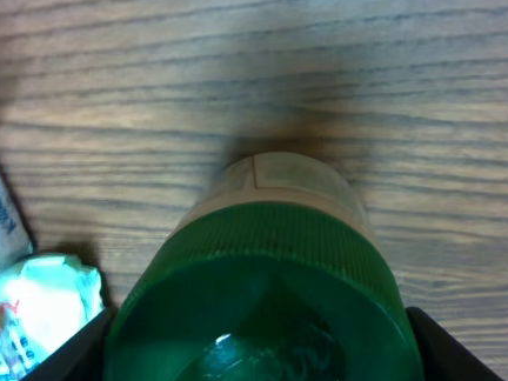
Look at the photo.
Report the horizontal and vertical correction that brings the gripper in line with the green-lidded jar. Measure in cm. Answer: left: 0.2, then up: 1.8
